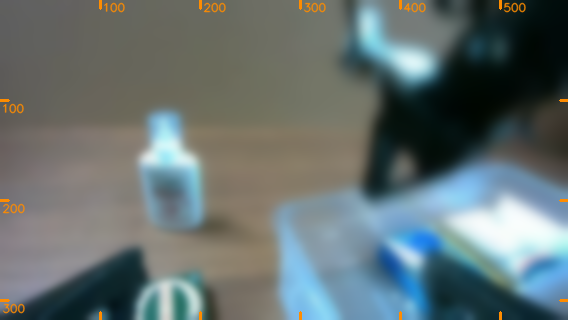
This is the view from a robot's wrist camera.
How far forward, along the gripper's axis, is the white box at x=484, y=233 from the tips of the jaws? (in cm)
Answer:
18.4 centimetres
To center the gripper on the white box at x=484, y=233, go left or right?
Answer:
right
